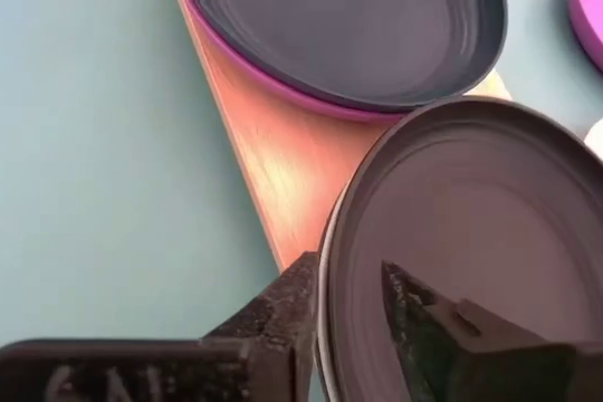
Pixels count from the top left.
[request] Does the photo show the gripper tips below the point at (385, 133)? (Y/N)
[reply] Y.
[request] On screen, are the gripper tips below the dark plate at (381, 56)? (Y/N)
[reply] Y.
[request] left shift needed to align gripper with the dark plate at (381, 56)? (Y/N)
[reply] N.
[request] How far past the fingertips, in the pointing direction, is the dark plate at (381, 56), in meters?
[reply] 0.122
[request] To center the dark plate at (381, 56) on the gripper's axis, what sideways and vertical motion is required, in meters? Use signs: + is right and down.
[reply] [0.029, -0.061]
